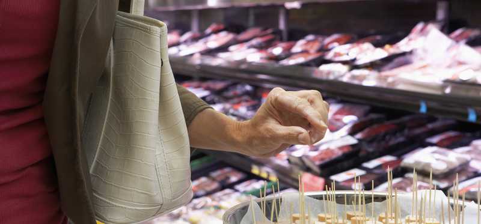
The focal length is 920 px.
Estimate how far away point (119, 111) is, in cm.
157.3
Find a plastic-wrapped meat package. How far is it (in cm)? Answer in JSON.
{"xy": [435, 161], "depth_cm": 249.1}
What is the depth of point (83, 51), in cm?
147.2
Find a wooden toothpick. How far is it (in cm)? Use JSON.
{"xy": [372, 200], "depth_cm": 145.8}
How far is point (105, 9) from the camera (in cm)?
149.2
